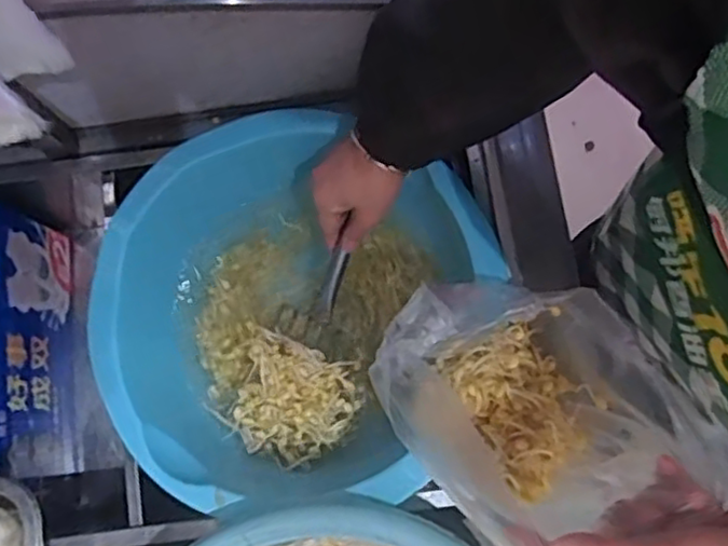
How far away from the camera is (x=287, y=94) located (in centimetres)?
69.9

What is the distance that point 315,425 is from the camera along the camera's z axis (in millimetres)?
708

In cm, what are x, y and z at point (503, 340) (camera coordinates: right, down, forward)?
(11.5, 5.6, 57.6)

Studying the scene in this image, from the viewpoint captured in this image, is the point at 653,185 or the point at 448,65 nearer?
the point at 448,65

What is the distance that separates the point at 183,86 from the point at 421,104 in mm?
261

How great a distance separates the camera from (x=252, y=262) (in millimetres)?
782

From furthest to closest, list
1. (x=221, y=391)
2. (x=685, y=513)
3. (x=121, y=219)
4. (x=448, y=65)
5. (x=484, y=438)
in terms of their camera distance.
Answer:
(x=221, y=391)
(x=121, y=219)
(x=484, y=438)
(x=448, y=65)
(x=685, y=513)

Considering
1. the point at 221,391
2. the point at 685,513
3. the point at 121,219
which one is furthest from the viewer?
the point at 221,391

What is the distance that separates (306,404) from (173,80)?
339mm

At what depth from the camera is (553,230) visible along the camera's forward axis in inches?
23.96

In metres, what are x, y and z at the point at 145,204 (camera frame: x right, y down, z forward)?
(-0.210, -0.066, 0.677)

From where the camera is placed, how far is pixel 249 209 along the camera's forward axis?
76.5 centimetres

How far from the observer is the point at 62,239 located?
870 mm

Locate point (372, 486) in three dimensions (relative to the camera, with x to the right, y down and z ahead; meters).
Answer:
(0.007, 0.177, 0.588)

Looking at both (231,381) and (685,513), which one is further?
(231,381)

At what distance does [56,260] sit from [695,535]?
76.2 cm

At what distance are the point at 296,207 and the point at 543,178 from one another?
0.289m

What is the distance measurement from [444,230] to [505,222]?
0.389 ft

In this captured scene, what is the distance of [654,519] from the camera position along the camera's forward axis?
35.8 centimetres

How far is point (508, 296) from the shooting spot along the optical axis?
0.551m

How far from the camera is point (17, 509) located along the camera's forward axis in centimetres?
60.6

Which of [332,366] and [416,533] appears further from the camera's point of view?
[332,366]

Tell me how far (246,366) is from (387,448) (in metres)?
0.198
